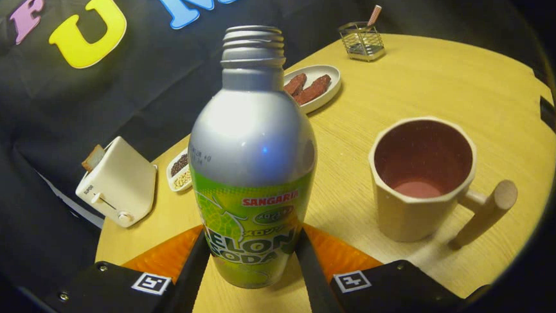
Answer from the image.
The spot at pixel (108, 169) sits 0.28 m from the camera.
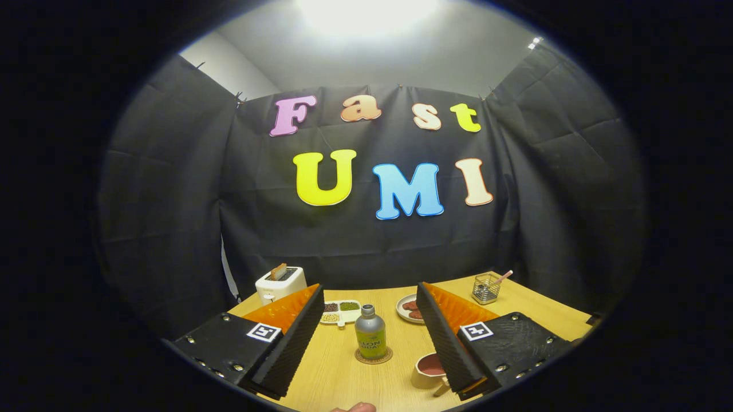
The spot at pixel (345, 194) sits 0.80 m from the camera.
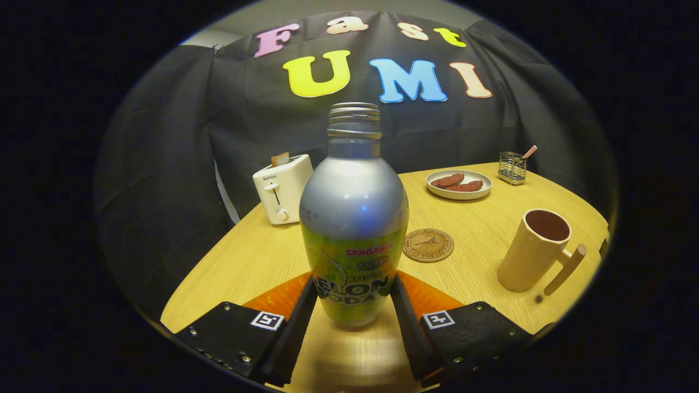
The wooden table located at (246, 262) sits 0.28 m from the camera.
